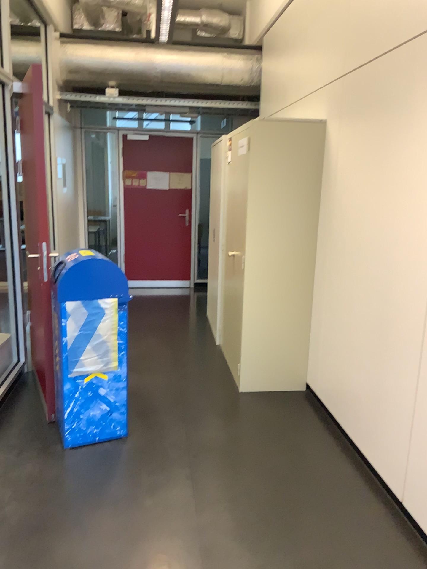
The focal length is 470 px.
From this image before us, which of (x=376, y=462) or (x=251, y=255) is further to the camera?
(x=251, y=255)

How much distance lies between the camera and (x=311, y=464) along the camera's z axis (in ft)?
8.36

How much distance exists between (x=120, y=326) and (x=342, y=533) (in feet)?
4.87

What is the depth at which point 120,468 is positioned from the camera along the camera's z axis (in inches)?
96.6

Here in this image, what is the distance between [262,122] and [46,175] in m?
1.43

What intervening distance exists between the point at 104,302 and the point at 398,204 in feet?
5.15

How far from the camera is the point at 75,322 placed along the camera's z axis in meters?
2.56

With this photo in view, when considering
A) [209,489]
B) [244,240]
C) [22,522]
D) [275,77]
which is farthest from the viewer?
[275,77]

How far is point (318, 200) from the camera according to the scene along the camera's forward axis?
325 centimetres

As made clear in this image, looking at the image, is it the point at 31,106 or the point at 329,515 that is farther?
the point at 31,106

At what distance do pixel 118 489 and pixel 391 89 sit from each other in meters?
2.33

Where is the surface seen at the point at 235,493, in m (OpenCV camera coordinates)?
(0.11, 1.04, 2.29)

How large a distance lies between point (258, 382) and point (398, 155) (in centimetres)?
190

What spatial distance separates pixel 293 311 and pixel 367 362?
2.99 ft

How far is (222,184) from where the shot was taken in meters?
4.33

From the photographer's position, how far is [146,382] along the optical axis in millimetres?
3551

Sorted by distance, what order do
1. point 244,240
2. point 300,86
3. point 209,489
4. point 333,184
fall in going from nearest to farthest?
point 209,489 → point 333,184 → point 244,240 → point 300,86

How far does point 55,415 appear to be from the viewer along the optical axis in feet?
9.64

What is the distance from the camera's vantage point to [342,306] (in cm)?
288

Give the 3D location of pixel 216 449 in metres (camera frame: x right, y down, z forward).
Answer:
(0.02, 0.96, 2.67)

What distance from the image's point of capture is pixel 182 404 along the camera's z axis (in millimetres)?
3205

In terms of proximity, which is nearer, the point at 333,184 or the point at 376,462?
the point at 376,462

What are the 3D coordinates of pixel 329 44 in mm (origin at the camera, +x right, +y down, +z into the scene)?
(757, -1519, 3074)
